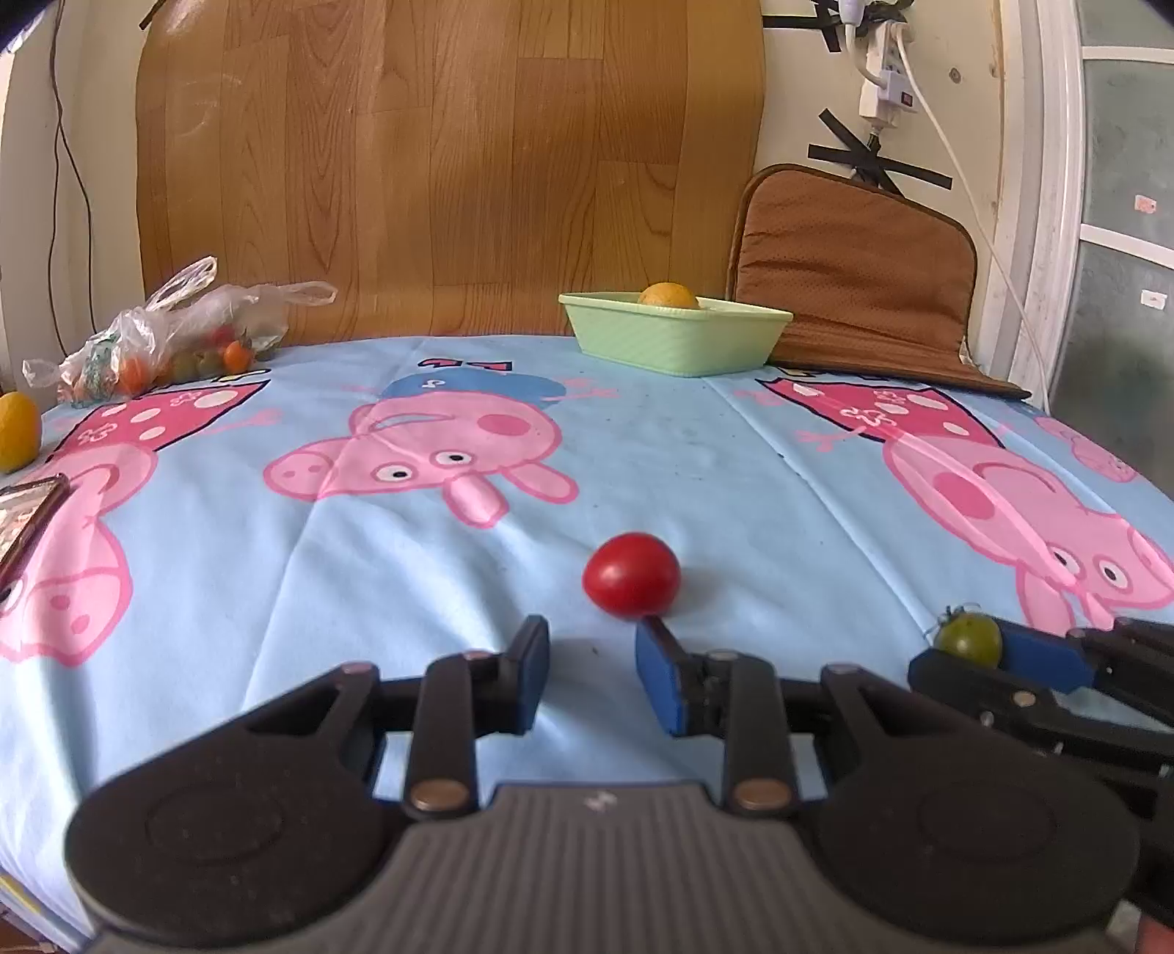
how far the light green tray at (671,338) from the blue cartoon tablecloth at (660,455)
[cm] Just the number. 15
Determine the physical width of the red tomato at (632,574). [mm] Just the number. 30
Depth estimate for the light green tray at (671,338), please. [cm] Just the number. 40
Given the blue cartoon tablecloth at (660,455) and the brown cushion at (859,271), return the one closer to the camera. blue cartoon tablecloth
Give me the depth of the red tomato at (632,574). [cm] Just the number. 17
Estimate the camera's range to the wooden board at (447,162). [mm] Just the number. 483
